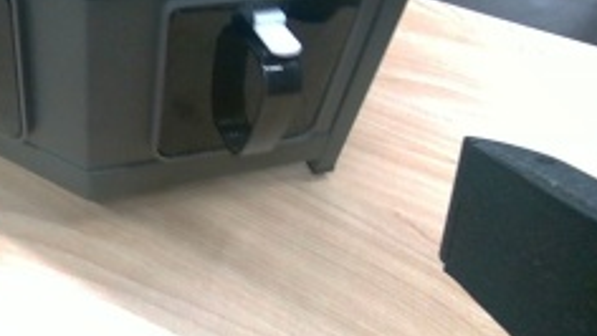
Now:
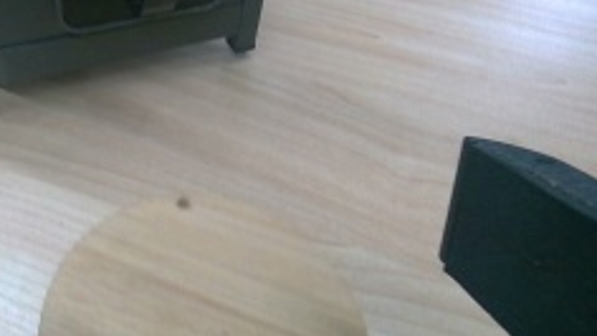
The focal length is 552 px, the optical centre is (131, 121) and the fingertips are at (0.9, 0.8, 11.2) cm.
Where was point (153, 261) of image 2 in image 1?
out of view
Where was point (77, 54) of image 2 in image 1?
[162, 174]
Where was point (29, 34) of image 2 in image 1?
[119, 158]
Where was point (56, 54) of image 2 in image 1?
[143, 174]
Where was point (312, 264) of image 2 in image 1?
out of view
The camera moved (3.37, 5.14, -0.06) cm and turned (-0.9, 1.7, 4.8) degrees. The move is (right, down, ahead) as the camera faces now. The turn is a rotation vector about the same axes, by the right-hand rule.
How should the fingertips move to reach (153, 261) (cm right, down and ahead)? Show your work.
In image 1: out of view, so can't triangulate
Depth by eye ≈ 11.9 cm
Right of the camera = (x - centre x) × depth / focal length = (153 - 131) × 11.9 / 552 = 0.5 cm
Down from the camera = (y - centre y) × depth / focal length = (261 - 121) × 11.9 / 552 = 3.0 cm
Offset = (right, down, depth) - fingertips = (0.5, 3.0, 11.9) - (0.9, 0.8, 11.2) = (-0.4, 2.2, 0.7) cm
Between the fingers? no
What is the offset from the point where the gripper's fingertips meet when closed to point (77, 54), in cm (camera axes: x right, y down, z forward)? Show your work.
In image 1: (162, 174)
Lens distortion: small
Without the rotation = (162, 174) rotated by (0.9, -1.7, -4.8) degrees = (150, 163)
Shift in y = 163 - 54 = 109 px
Pixels from centre = 163 - 121 = 42 px
Depth = (focal length × move down - pixels from centre × move ahead) / shift = (552 × 5.14 - 42 × (-0.06)) / 109 = (2837.28 - (-2.52)) / 109 = 2839.8 / 109 = 26.1 cm
Right of the camera = (x - centre x) × depth / focal length = (77 - 131) × 26.1 / 552 = -2.6 cm
Down from the camera = (y - centre y) × depth / focal length = (54 - 121) × 26.1 / 552 = -3.2 cm
Offset = (right, down, depth) - fingertips = (-2.6, -3.2, 26.1) - (0.9, 0.8, 11.2) = (-3.5, -4.0, 14.9) cm
Between the fingers? no
